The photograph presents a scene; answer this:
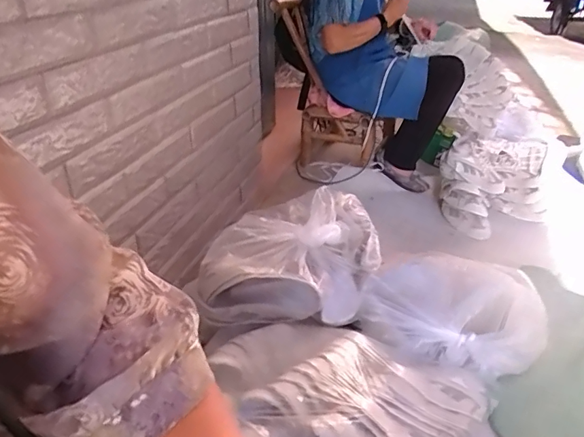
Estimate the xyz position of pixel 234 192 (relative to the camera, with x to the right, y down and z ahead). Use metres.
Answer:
(-0.160, -0.074, 1.376)

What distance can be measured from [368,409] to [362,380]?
61 millimetres

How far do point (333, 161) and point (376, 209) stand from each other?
304mm

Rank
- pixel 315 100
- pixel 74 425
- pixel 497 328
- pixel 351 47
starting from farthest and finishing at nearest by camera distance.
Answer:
pixel 315 100 > pixel 351 47 > pixel 497 328 > pixel 74 425

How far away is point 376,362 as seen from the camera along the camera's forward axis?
795mm

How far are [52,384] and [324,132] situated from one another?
1.617m

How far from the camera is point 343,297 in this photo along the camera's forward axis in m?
0.926

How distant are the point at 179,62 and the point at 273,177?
789 mm

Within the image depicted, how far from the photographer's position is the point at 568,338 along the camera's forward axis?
108.3 centimetres

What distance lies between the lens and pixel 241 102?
1.283 m

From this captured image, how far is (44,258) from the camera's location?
0.228m

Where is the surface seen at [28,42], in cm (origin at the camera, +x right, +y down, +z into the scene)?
(-33.9, -22.9, 64.3)

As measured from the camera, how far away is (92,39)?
0.750 meters

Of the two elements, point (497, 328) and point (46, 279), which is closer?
point (46, 279)

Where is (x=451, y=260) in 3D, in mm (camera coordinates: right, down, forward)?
(301, 80, 892)

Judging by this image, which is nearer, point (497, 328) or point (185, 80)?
point (497, 328)

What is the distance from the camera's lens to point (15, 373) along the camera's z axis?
243mm

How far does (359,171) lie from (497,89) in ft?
1.847

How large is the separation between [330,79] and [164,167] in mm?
835

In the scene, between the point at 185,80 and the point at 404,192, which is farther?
the point at 404,192

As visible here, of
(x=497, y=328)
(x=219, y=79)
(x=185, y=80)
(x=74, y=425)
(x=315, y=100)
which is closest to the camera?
(x=74, y=425)

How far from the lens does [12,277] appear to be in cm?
21.0

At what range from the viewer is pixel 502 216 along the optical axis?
168.3 centimetres
